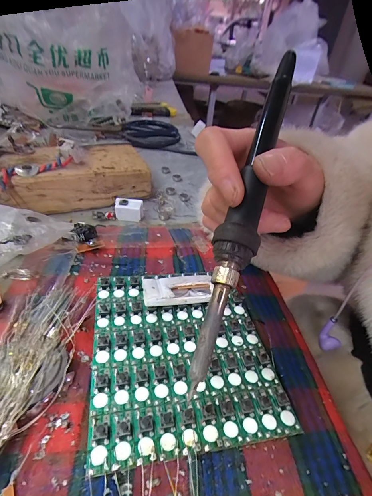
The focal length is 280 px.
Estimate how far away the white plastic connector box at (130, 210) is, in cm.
28.1
